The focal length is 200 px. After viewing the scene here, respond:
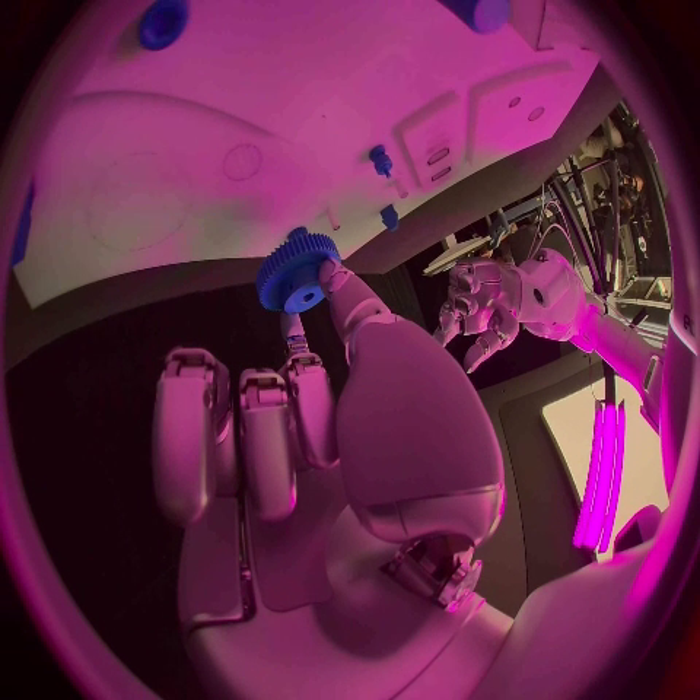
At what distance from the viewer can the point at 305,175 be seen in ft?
0.393

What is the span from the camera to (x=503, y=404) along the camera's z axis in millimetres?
2099

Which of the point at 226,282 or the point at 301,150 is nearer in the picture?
the point at 301,150

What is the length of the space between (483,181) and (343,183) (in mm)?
269

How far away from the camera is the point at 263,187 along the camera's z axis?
4.34 inches

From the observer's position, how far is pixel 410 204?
24.0 centimetres

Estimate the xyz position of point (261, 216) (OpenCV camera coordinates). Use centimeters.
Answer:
(-6.7, -8.7, 13.7)

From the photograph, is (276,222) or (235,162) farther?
(276,222)

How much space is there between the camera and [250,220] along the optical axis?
0.438 feet

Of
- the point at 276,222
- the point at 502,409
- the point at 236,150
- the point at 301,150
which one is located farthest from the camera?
the point at 502,409

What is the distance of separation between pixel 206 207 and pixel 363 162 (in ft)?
0.394

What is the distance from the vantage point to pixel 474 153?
0.147 m

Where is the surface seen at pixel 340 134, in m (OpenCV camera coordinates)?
(-0.003, -0.109, 0.096)

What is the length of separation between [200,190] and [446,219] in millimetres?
462

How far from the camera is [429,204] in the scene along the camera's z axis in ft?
0.872

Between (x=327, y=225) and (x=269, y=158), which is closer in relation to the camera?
(x=269, y=158)

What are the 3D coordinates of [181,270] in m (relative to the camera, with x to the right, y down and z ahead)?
(-0.149, -0.058, 0.138)

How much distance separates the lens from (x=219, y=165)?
0.249 ft

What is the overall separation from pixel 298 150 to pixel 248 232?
75mm

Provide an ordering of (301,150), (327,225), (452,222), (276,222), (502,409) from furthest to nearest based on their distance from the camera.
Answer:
(502,409)
(452,222)
(327,225)
(276,222)
(301,150)

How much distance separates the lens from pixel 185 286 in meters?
0.160

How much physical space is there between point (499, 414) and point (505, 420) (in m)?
0.154

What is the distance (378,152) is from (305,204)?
7.1 cm
